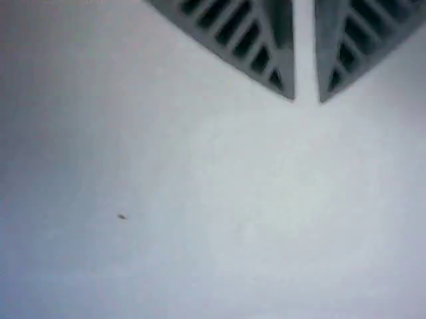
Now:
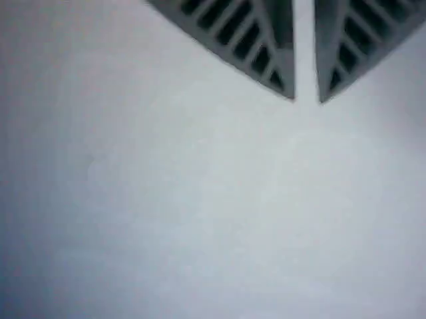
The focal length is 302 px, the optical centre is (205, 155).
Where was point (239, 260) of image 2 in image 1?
[197, 240]
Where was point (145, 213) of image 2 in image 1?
[89, 233]
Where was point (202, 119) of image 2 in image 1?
[118, 120]
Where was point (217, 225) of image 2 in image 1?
[165, 215]
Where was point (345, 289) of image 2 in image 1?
[312, 225]
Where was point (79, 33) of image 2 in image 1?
out of view
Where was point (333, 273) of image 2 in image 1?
[295, 214]
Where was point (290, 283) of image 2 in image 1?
[255, 241]
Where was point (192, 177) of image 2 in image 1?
[125, 180]
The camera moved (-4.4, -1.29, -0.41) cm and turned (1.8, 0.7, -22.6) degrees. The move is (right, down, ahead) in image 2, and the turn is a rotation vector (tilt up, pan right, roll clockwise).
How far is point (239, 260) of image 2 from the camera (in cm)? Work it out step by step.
In image 1: (197, 240)
Lens distortion: small
With the camera's turn undone = (197, 240) rotated by (-1.8, -0.7, 22.6) degrees = (159, 240)
Shift in x = 159 - 239 = -80 px
Pixels from centre = 159 - 205 = -46 px
Depth = (focal length × move right - pixels from centre × move ahead) / shift = (302 × (-4.4) - (-46) × (-0.41)) / (-80) = (-1328.8 - 18.86) / (-80) = -1347.66 / (-80) = 16.8 cm
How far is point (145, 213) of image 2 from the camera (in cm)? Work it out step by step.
In image 1: (89, 233)
Lens distortion: small
With the camera's turn undone = (89, 233) rotated by (-1.8, -0.7, 22.6) degrees = (61, 191)
Shift in x = 61 - 145 = -84 px
Pixels from centre = 61 - 205 = -144 px
Depth = (focal length × move right - pixels from centre × move ahead) / shift = (302 × (-4.4) - (-144) × (-0.41)) / (-84) = (-1328.8 - 59.04) / (-84) = -1387.84 / (-84) = 16.5 cm
